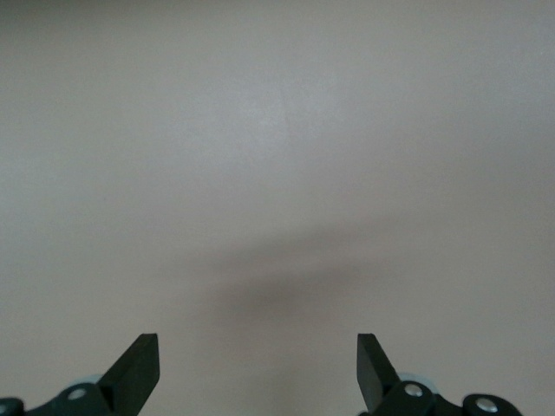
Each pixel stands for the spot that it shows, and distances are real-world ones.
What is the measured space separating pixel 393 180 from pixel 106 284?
0.51 meters

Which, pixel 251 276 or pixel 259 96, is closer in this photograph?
pixel 259 96

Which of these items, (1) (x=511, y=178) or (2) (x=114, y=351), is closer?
(1) (x=511, y=178)

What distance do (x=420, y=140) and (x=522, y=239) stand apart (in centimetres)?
24.3

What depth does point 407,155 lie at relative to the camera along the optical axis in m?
0.54

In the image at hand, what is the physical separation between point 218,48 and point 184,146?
0.519ft

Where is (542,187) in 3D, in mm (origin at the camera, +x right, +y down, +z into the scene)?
(429, -40, 544)

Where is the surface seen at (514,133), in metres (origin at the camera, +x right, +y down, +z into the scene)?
(0.375, -0.125, 0.532)

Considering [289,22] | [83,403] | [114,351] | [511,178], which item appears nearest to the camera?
[83,403]

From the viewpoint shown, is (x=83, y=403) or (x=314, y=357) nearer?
(x=83, y=403)

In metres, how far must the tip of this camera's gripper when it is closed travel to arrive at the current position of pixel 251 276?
0.41

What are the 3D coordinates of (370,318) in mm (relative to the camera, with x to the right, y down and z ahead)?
(155, 183, 575)

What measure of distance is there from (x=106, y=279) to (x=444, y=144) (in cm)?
60.1

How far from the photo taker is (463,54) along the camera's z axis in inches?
20.31

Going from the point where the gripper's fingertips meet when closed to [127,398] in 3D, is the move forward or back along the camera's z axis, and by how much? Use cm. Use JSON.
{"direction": "back", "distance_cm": 4.4}

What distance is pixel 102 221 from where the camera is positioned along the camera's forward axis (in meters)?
0.55

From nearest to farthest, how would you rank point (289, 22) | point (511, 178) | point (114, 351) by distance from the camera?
1. point (289, 22)
2. point (511, 178)
3. point (114, 351)

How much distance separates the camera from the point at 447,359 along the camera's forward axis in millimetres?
585

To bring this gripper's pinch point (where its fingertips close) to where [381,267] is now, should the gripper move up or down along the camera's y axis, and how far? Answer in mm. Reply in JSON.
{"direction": "down", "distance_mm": 31}

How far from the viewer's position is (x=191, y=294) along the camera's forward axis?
0.57m

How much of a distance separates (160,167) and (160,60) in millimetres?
166

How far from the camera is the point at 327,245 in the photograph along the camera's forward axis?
1.829 feet

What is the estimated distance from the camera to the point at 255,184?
0.54 metres

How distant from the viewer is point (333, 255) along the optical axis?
1.837 ft

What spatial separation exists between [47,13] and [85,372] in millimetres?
591

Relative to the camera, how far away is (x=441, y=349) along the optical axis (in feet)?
1.91

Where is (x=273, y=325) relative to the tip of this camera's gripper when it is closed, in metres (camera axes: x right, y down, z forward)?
(-0.001, 0.133, 0.412)
